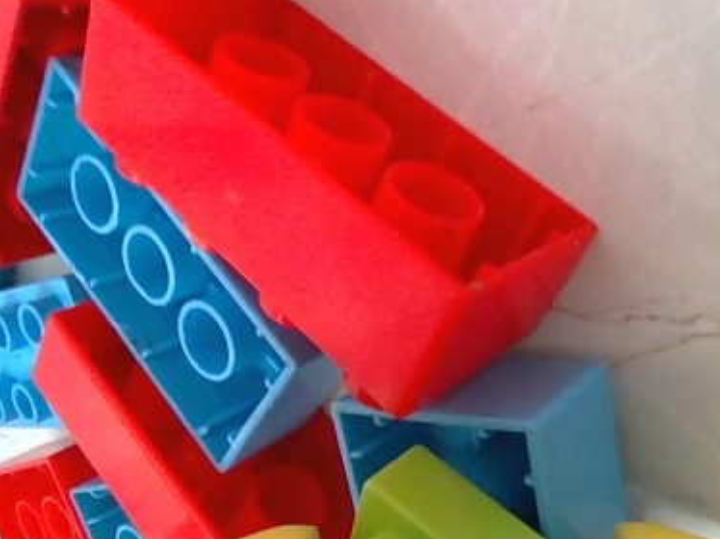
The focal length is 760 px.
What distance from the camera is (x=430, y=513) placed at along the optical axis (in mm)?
84

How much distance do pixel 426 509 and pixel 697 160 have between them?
51 mm

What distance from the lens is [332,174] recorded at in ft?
0.28

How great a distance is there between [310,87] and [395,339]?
0.126 feet

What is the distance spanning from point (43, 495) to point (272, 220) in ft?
0.40

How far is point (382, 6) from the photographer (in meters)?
0.11

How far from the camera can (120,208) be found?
0.12 m

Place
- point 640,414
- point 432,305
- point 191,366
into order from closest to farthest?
point 432,305 → point 640,414 → point 191,366

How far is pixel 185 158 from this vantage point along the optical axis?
0.10 m

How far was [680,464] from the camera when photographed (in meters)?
0.10

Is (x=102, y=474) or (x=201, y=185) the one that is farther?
(x=102, y=474)

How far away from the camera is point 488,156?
100 millimetres

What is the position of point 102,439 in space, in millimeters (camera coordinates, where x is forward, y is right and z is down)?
(130, -42, 28)

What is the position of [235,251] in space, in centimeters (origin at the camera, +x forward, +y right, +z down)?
(9.4, -1.5, -0.2)

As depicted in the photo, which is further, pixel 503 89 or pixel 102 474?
pixel 102 474

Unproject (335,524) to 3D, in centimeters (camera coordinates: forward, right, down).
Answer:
(12.1, -0.4, 4.1)

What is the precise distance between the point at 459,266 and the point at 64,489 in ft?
0.39

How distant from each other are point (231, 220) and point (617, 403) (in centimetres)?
5.6

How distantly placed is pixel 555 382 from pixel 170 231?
0.06 m

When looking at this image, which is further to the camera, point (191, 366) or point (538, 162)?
point (191, 366)

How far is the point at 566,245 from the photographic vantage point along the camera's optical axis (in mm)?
90

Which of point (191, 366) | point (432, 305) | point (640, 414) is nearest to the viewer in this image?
point (432, 305)

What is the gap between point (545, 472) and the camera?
0.278 ft
